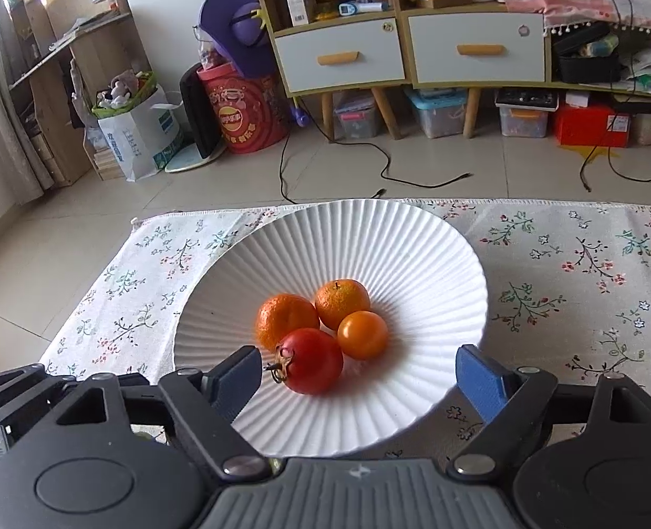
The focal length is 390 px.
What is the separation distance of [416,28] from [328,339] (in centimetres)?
94.1

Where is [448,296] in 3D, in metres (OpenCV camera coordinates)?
(0.075, 0.019, 0.232)

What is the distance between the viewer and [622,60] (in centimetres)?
71.5

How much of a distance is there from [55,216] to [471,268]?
194.8 cm

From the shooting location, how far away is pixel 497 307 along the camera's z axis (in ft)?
0.836

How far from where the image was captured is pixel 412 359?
21.6 centimetres

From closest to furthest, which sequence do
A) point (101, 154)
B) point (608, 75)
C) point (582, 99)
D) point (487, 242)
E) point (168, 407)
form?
1. point (168, 407)
2. point (487, 242)
3. point (608, 75)
4. point (582, 99)
5. point (101, 154)

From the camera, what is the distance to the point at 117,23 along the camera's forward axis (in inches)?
51.75

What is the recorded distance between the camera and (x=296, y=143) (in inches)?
50.78

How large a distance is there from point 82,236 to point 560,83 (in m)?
1.683

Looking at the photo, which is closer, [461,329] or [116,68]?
[461,329]

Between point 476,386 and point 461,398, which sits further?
point 461,398

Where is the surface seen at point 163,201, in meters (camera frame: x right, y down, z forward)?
(-0.576, -0.219, 1.289)

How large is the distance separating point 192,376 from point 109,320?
32.0 centimetres

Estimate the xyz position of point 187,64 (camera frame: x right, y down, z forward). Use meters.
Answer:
(-0.586, -0.821, 1.401)

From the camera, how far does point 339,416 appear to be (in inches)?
7.79

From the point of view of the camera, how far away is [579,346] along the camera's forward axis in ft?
0.695

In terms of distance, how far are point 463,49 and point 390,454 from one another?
98.7cm

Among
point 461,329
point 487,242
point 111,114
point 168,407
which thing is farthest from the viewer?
point 111,114

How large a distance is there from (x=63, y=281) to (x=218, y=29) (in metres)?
0.956

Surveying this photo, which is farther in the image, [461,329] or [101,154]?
[101,154]

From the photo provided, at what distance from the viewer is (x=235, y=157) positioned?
135.1 centimetres

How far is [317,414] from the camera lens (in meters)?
0.205
